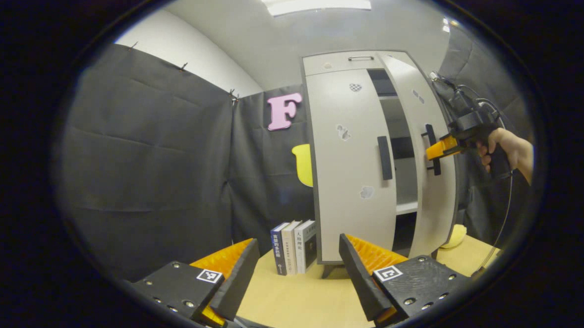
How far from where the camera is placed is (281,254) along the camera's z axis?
628 mm

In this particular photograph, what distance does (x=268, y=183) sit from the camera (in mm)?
1197

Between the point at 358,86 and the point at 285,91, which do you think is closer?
the point at 358,86

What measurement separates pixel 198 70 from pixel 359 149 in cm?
177.2

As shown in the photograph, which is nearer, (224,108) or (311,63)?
(311,63)

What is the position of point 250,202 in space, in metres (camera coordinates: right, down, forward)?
(-0.333, 0.351, 1.193)

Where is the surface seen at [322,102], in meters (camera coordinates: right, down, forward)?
(0.115, -0.264, 0.554)

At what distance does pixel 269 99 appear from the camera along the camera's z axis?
1.318 m

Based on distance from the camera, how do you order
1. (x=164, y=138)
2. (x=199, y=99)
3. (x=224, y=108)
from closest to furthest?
(x=164, y=138), (x=199, y=99), (x=224, y=108)

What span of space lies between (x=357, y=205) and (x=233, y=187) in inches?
39.66

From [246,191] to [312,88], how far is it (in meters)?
0.970

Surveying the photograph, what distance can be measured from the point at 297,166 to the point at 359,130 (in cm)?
71.3

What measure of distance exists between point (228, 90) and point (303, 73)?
119.9cm

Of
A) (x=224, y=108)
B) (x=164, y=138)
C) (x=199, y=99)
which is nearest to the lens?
(x=164, y=138)

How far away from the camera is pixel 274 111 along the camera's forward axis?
129.6cm

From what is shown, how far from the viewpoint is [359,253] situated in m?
0.101

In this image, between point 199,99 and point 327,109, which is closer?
point 327,109

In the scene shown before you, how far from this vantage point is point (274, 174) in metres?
1.198

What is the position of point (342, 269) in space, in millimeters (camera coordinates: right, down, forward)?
(230, 564, 558)

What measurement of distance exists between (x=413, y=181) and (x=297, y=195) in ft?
2.616

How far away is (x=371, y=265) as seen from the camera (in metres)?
0.081

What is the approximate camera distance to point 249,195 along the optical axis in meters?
1.192

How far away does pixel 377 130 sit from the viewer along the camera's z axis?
47.3cm
